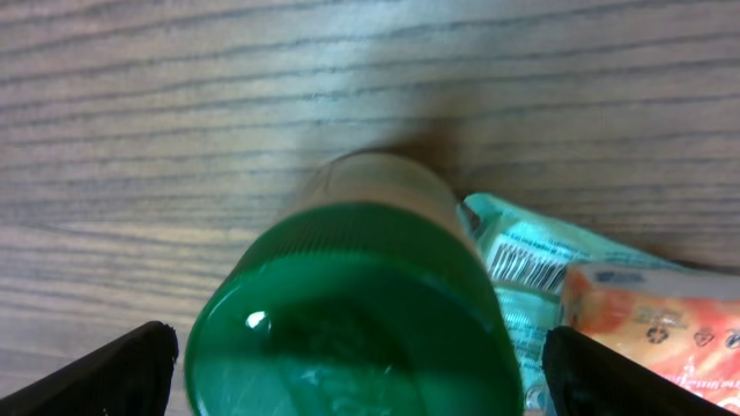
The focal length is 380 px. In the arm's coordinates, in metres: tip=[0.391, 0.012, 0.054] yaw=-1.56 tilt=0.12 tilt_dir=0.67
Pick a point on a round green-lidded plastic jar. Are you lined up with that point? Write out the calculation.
Round green-lidded plastic jar: pixel (350, 327)
Going straight down, the gripper lands at: (377, 244)
Error right in the image ≈ -0.001 m
Error up in the image ≈ 0.022 m (measured parallel to the ground, though from here the point appears below the landing spot)
Image right, in the arm's axes = (cos(yaw), sin(yaw)) = (cos(-1.56), sin(-1.56)) = (0.011, -1.000)
Image up, in the arm's axes = (-sin(yaw), cos(yaw)) = (1.000, 0.011)
Move = error right × image right + error up × image up = -0.001 × (0.011, -1.000) + 0.022 × (1.000, 0.011) = (0.022, 0.001) m
New position = tip + move = (0.391, 0.012) + (0.022, 0.001) = (0.413, 0.013) m
Distance to move = √(0.022² + 0.001²) = 0.022 m
Lined up (within 0.02 m)? 0.022 ≥ 0.02, so no
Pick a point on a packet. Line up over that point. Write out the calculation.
Packet: pixel (659, 313)
Going straight down, the gripper lands at: (377, 244)
Error right in the image ≈ 0.084 m
Error up in the image ≈ -0.002 m
Image right, in the arm's axes = (cos(yaw), sin(yaw)) = (cos(-1.56), sin(-1.56)) = (0.011, -1.000)
Image up, in the arm's axes = (-sin(yaw), cos(yaw)) = (1.000, 0.011)
Move = error right × image right + error up × image up = 0.084 × (0.011, -1.000) + (-0.002) × (1.000, 0.011) = (-0.001, -0.084) m
New position = tip + move = (0.391, 0.012) + (-0.001, -0.084) = (0.390, -0.072) m
Distance to move = √((-0.001)² + (-0.084)²) = 0.084 m
Lined up to begin with (within 0.02 m)? 0.084 ≥ 0.02, so no
